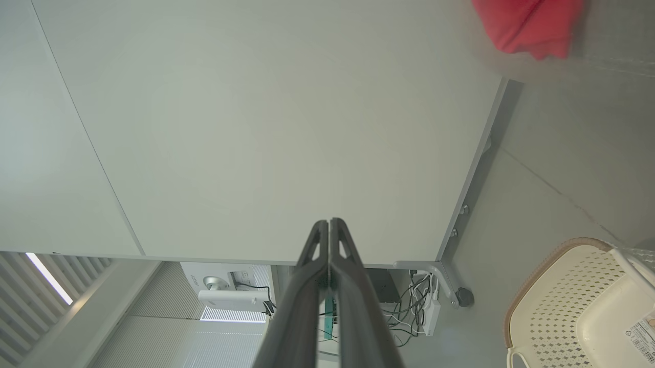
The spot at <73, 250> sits 0.931 metres from the camera.
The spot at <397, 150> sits 0.760 metres from the camera.
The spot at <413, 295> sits 1.409 metres from the camera.
